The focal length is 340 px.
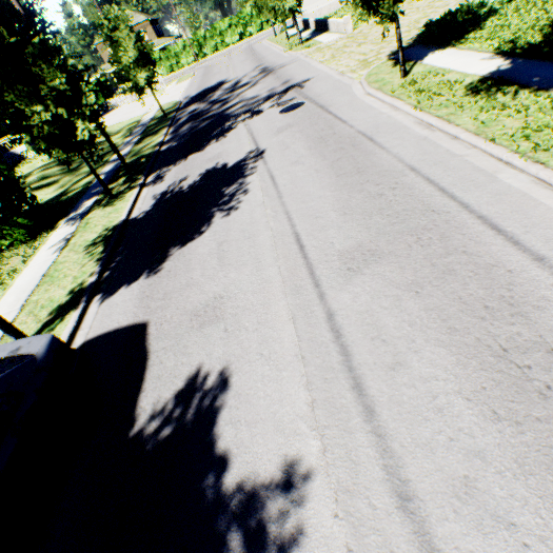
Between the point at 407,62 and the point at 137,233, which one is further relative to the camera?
the point at 407,62

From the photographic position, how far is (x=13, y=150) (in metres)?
27.8

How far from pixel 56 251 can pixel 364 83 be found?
468 inches

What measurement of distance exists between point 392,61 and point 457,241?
36.4 feet

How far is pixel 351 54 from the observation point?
1622 centimetres

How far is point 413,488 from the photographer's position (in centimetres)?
307

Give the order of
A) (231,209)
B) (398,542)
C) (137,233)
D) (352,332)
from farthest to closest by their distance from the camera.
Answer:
1. (137,233)
2. (231,209)
3. (352,332)
4. (398,542)

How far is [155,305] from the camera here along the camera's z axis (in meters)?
6.54

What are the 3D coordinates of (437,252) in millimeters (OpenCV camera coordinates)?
(2364, -366, 4949)

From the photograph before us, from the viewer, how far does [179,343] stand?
5.51m

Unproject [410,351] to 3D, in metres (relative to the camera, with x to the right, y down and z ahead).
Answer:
(1.56, 0.86, 3.99)

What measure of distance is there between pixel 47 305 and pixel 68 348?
367cm

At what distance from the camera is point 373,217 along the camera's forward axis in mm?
6099

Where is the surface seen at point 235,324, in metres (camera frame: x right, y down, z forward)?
(-0.65, 0.75, 5.36)

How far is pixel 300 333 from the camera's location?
477cm

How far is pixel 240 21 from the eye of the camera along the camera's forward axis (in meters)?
47.2

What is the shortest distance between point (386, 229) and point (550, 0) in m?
11.5

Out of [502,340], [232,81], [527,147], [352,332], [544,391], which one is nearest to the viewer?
[544,391]

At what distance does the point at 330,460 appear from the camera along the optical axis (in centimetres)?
347

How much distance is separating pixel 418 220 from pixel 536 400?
3184 mm

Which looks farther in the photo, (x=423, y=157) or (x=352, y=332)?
(x=423, y=157)

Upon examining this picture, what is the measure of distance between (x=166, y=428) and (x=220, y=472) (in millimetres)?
1055

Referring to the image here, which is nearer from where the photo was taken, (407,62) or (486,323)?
(486,323)
